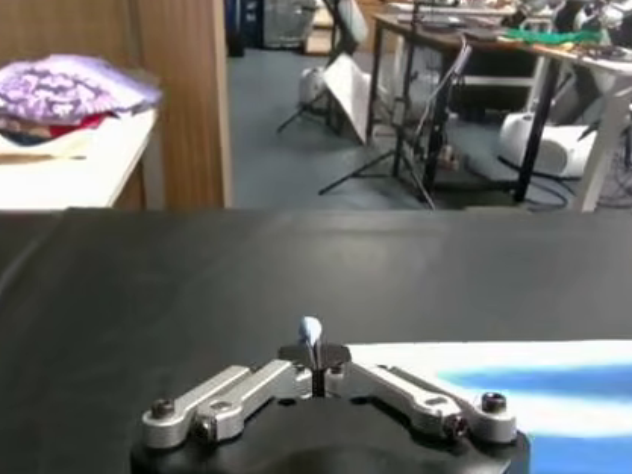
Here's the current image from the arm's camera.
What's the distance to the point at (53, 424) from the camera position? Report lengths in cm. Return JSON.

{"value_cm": 29.1}

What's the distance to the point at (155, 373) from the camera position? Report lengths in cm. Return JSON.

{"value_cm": 33.2}

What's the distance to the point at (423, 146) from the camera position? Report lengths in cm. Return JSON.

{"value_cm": 254.5}

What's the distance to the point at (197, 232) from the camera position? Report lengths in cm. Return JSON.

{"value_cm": 49.8}

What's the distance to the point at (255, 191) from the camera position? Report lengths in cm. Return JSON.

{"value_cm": 245.0}

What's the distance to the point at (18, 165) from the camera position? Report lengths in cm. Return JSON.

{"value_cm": 62.6}

